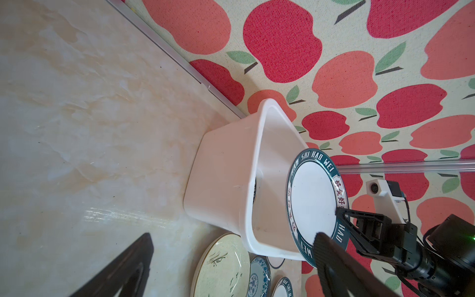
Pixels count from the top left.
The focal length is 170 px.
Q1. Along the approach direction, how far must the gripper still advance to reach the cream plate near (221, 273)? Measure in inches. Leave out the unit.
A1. 6.0

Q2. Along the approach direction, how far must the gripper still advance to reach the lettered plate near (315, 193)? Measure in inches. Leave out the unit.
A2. 5.8

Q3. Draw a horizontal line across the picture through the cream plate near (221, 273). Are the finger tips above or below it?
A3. above

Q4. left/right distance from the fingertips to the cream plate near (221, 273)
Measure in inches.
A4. 1.1 left

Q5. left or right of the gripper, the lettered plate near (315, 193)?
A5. right

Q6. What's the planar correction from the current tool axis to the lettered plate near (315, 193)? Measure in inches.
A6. 5.3 right / 4.0 down

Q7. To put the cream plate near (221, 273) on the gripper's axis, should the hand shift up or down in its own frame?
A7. down

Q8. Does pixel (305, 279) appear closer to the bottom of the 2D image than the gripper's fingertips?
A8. yes

